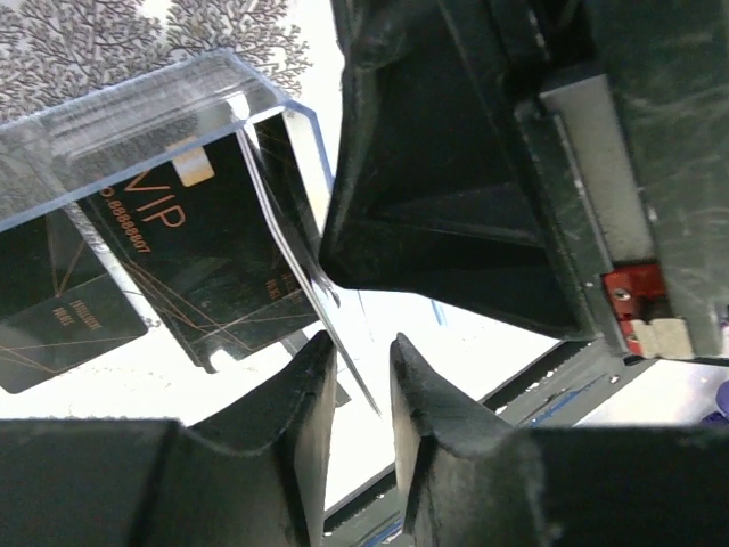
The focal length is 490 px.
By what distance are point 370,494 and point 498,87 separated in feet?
1.191

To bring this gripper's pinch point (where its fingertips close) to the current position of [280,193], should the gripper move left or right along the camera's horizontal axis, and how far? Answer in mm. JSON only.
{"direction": "left", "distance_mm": 23}

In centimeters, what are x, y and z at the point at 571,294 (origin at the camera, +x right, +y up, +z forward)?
(3.5, -0.4, 8.1)

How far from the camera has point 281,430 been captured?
2.88 inches

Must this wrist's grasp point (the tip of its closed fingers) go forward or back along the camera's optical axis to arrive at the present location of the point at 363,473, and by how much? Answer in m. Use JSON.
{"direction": "forward", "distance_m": 0.196}

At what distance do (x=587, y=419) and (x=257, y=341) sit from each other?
0.427 m

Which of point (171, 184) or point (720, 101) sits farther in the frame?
point (171, 184)

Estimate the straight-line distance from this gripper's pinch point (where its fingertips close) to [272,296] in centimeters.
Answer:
3.6

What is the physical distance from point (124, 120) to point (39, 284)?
0.240 feet

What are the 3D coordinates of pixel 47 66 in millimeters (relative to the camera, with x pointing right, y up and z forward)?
(-88, 58, 136)

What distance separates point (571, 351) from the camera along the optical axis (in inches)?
15.43

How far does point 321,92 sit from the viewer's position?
17.7 centimetres

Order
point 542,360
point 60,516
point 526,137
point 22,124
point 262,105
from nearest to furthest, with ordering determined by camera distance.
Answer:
point 60,516
point 526,137
point 262,105
point 22,124
point 542,360

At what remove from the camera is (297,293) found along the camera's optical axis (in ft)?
0.557

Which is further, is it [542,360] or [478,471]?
[542,360]

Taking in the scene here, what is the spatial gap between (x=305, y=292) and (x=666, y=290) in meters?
0.110

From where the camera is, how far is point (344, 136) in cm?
9.5

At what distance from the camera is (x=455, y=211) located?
97 mm

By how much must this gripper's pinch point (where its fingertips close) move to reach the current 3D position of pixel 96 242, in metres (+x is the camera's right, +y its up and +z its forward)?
(-0.089, 0.031, 0.015)

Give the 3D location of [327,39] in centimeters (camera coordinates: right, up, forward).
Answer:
(-1.3, 7.9, 16.6)

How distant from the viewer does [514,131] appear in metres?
0.064

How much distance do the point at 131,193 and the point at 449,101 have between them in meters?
0.085

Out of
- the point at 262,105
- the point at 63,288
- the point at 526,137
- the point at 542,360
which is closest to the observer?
the point at 526,137

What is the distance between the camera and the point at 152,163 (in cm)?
10.6

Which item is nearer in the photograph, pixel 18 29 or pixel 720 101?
pixel 720 101

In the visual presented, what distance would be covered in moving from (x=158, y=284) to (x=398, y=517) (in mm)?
351

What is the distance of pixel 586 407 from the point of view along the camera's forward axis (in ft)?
1.521
